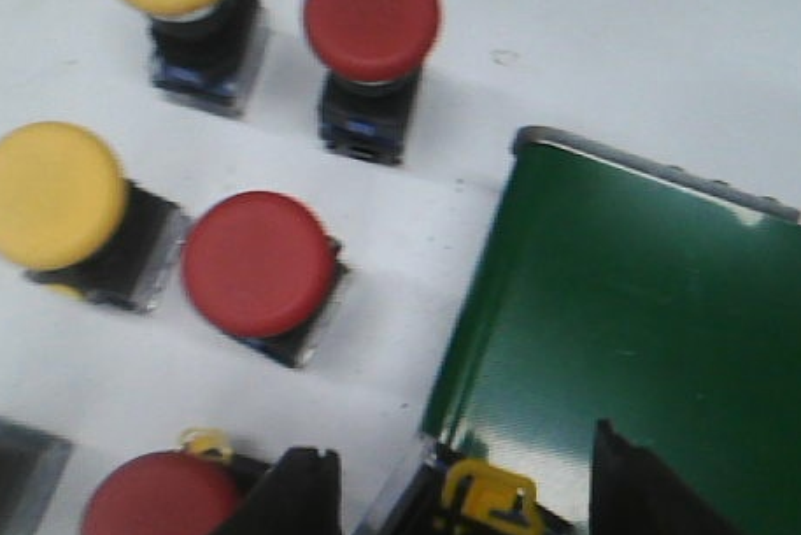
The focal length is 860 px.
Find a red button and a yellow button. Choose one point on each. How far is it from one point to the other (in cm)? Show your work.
Red button: pixel (374, 13), depth ≈ 23.4 cm
Yellow button: pixel (49, 185), depth ≈ 22.2 cm
Difference in the image plane ≈ 9.5 cm
Depth difference = 23.4 - 22.2 = 1.2 cm
Distance = sqrt(difference in the image plane^2 + depth difference^2) = sqrt(9.5^2 + 1.2^2) = 9.6 cm
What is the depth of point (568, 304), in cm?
23.0
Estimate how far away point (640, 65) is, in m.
0.318
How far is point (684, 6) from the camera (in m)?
0.323
